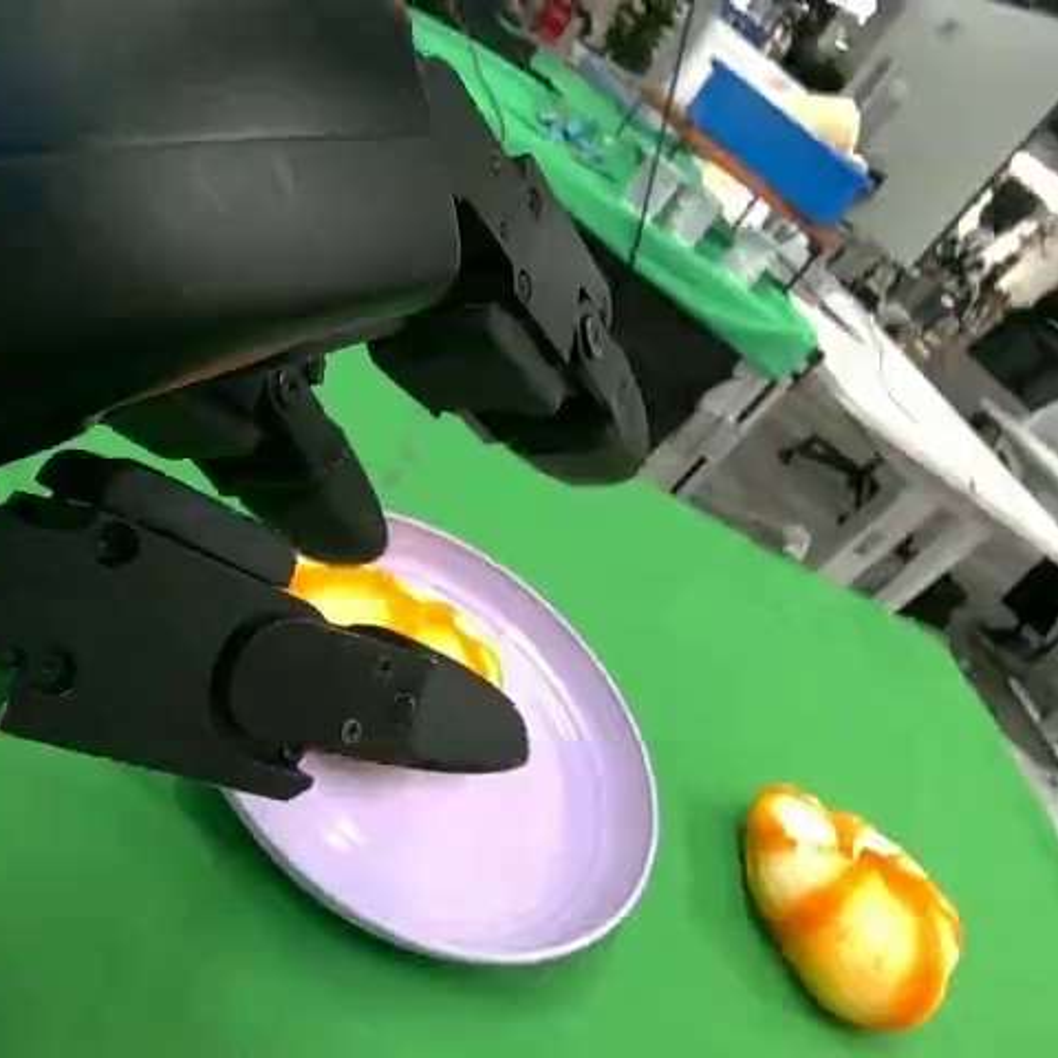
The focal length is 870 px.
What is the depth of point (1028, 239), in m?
4.837
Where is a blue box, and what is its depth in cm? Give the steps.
Location: (774, 142)
Edges: (698, 90), (851, 206)
Span in pixels = √((851 - 698)² + (206 - 90)²) = 192 px
Real span ≈ 23.4 cm
Depth = focal length · real span / span in pixels = 870 · 23.4 / 192 = 106.0 cm
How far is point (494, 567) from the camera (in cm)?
40.7
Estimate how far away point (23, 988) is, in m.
0.204
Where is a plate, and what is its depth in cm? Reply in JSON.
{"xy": [530, 873], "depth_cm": 31.1}
